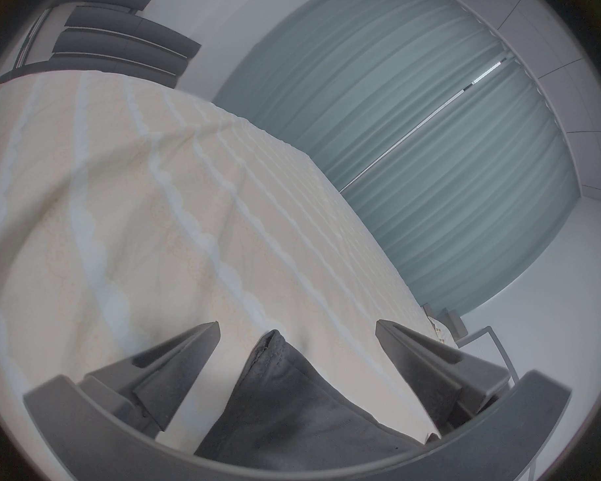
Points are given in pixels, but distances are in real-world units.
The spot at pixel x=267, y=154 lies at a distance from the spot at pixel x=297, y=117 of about 117.5 centimetres.
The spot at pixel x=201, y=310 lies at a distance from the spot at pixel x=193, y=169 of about 15.0 centimetres.
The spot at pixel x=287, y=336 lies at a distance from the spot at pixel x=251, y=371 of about 4.6 centimetres.
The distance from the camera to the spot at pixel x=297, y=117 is 124.1 centimetres.
